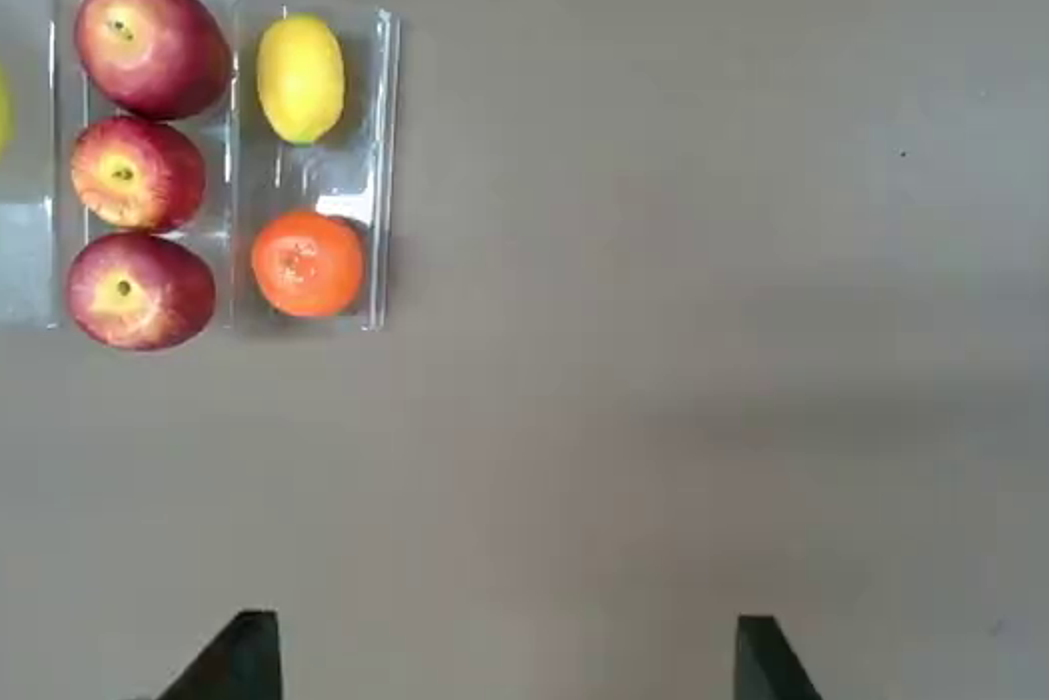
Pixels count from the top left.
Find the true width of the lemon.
6 centimetres
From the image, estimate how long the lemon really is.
9 centimetres
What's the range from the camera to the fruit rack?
58 centimetres
